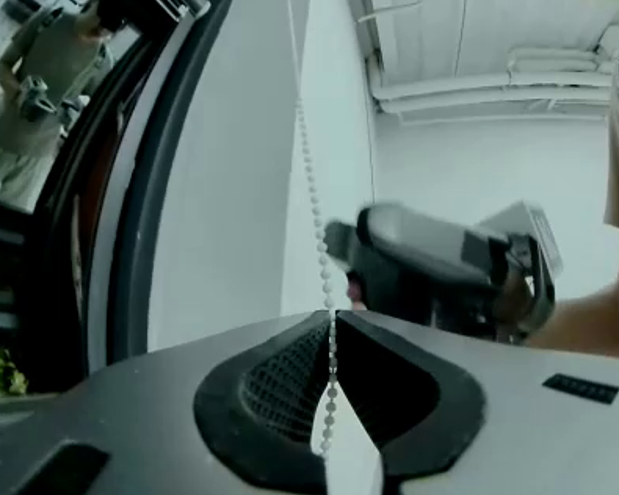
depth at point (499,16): 83 cm
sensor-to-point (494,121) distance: 153 cm
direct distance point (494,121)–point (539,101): 47 cm
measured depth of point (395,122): 184 cm
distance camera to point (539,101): 123 cm
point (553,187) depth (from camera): 133 cm
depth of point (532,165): 140 cm
